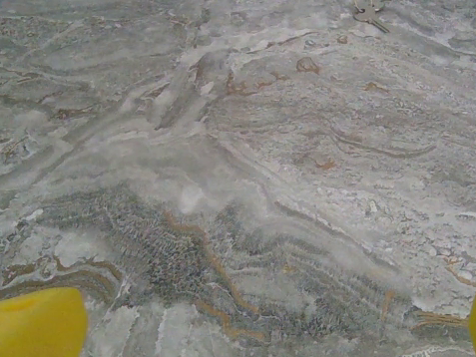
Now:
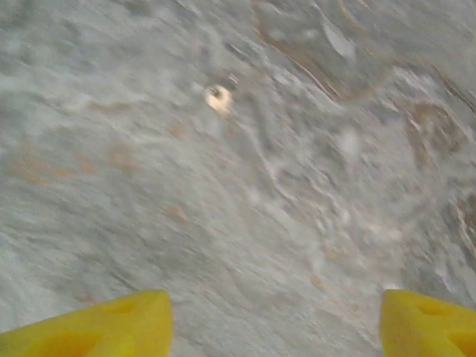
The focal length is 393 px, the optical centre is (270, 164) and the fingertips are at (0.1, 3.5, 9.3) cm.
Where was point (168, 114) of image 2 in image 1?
[331, 33]
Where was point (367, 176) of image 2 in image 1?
out of view
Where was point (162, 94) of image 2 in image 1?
[319, 25]
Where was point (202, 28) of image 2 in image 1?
out of view
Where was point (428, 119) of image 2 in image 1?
out of view
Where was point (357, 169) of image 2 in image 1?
out of view
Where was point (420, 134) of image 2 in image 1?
out of view
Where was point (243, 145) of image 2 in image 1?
[404, 33]
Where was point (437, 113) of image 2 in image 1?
out of view
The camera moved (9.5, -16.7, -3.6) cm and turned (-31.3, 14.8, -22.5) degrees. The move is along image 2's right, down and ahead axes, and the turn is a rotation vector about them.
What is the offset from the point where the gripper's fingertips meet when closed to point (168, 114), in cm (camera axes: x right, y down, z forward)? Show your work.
Match in image 1: (331, 33)
Lens distortion: small
With the camera's turn undone = (331, 33) rotated by (31.3, -14.8, 22.5) degrees = (350, -249)
Parallax in y = -249 - 114 = -363 px
Pixels from centre = -249 - 164 = -413 px
Depth = (focal length * move down - pixels from centre * move ahead) / parallax = (393 * (-16.7) - (-413) * (-3.6)) / (-363) = (-6563.1 - 1486.8) / (-363) = -8049.9 / (-363) = 22.2 cm
Right of the camera = (x - centre x) * depth / focal length = (168 - 270) * 22.2 / 393 = -5.8 cm
Down from the camera = (y - centre y) * depth / focal length = (114 - 164) * 22.2 / 393 = -2.8 cm
Offset = (right, down, depth) - fingertips = (-5.8, -2.8, 22.2) - (0.1, 3.5, 9.3) = (-5.9, -6.3, 12.9) cm
Between the fingers? no
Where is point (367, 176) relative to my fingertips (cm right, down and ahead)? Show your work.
Match in image 1: out of view, so can't triangulate
Estimated depth ~ 26.0 cm
Right of the camera = (x - centre x) * depth / focal length = (367 - 270) * 26.0 / 393 = 6.4 cm
Down from the camera = (y - centre y) * depth / focal length = (176 - 164) * 26.0 / 393 = 0.8 cm
Offset = (right, down, depth) - fingertips = (6.4, 0.8, 26.0) - (0.1, 3.5, 9.3) = (6.3, -2.7, 16.7) cm
Between the fingers? no
